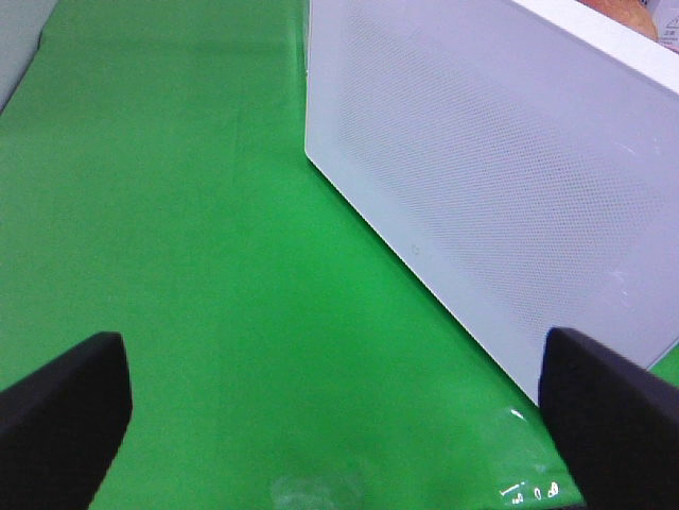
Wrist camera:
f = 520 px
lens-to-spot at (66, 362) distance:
0.100 meters
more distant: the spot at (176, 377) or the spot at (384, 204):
the spot at (384, 204)
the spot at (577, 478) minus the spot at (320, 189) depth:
-0.407 meters
